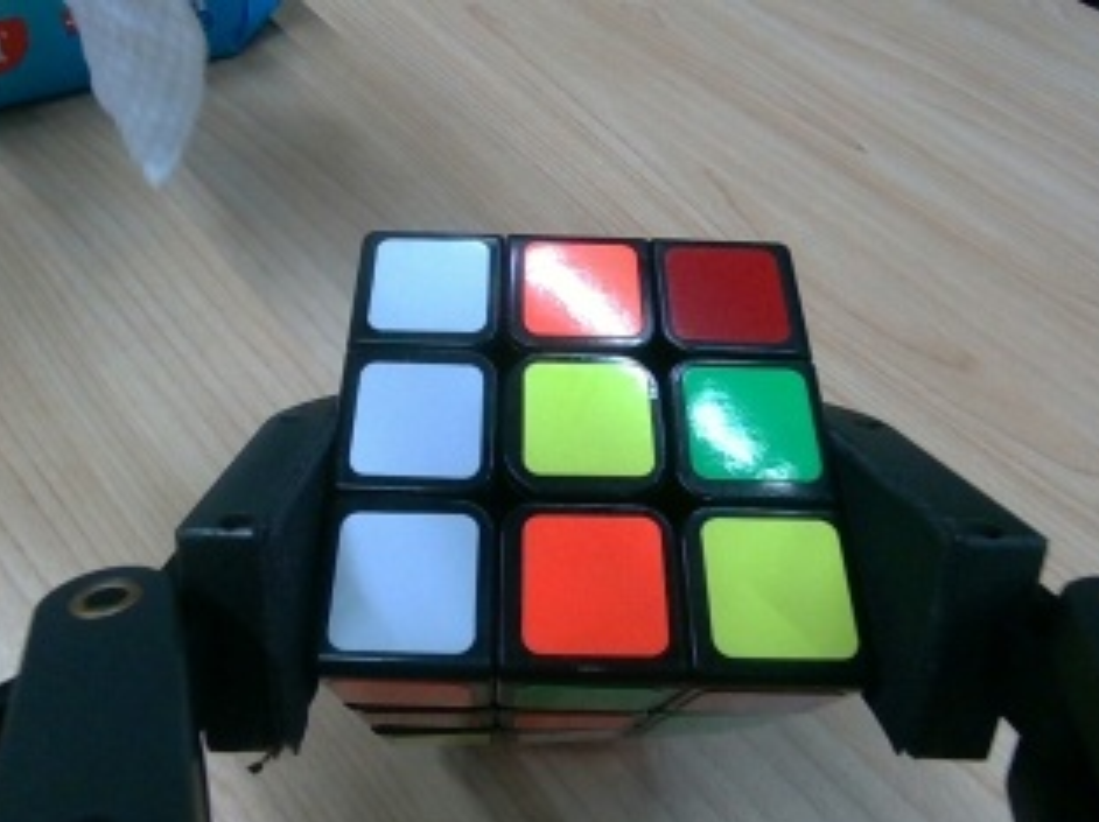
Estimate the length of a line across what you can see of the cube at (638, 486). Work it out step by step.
Real size: about 4.8 cm
Opposite edges: (337, 486), (831, 486)
Size in pixels = 831 - 337 = 494 px
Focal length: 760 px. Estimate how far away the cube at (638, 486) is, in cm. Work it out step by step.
Distance from the camera = focal length * real size / size in pixels = 760 * 4.8 / 494 = 7.4 cm
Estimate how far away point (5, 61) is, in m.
0.210
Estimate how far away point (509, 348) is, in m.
0.081
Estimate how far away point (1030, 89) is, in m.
0.298
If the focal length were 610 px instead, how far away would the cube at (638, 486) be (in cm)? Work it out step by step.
Distance from the camera = focal length * real size / size in pixels = 610 * 4.8 / 494 = 5.9 cm
